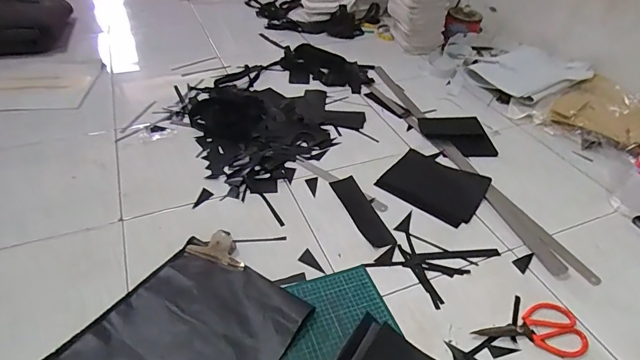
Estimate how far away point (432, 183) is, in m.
1.060
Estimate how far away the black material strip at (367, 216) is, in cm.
99.2
